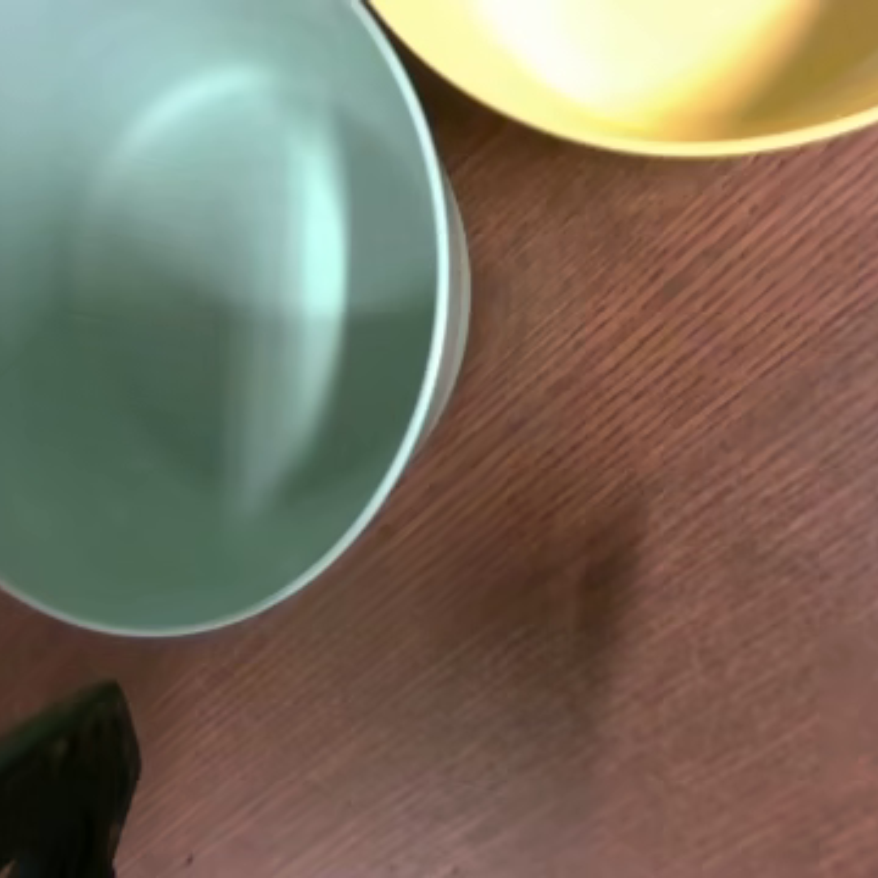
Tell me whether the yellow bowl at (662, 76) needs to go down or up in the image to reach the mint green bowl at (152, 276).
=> Down
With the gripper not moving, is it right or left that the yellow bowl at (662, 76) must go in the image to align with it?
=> Left
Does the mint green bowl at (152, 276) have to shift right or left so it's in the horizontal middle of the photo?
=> Right
